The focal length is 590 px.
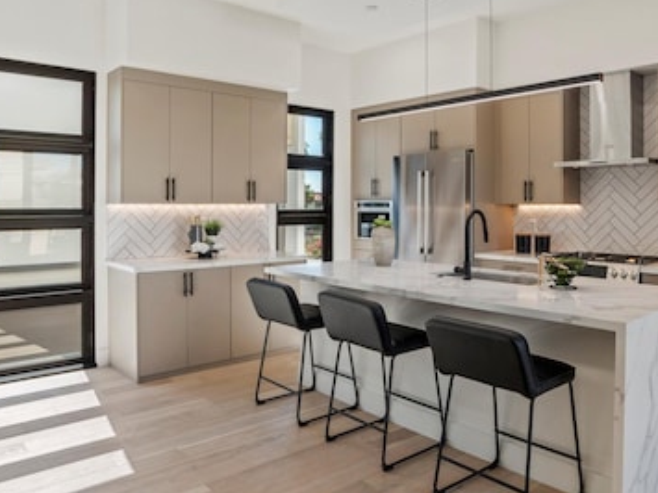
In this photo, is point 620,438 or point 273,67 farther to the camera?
point 273,67

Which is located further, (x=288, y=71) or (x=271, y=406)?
(x=288, y=71)

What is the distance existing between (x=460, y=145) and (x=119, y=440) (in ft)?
12.0

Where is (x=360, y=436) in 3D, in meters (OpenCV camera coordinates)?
(0.19, 1.10, 3.51)

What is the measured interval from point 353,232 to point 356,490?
387cm

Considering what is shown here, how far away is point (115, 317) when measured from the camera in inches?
197

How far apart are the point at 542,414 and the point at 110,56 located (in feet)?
13.8

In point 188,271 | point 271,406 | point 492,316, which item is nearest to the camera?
point 492,316

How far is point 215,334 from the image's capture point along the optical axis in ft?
16.4

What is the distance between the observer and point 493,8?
4928 mm

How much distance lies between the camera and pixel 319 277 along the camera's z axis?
11.8ft

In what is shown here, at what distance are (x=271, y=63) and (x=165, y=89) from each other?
1.04m

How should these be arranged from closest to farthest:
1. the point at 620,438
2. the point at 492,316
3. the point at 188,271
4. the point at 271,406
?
the point at 620,438 → the point at 492,316 → the point at 271,406 → the point at 188,271

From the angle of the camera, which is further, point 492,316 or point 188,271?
point 188,271

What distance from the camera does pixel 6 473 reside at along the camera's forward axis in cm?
316

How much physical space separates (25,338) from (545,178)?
14.7ft

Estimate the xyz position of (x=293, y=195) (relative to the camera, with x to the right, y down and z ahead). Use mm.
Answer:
(-370, -566, 6402)

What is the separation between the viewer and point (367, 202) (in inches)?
248

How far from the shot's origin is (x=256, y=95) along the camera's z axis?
5399mm

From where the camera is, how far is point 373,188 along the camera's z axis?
625 centimetres

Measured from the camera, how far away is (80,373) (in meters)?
4.91

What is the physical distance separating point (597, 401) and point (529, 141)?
2.99 meters

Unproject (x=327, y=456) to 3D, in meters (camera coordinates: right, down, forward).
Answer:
(0.00, 1.12, 3.26)
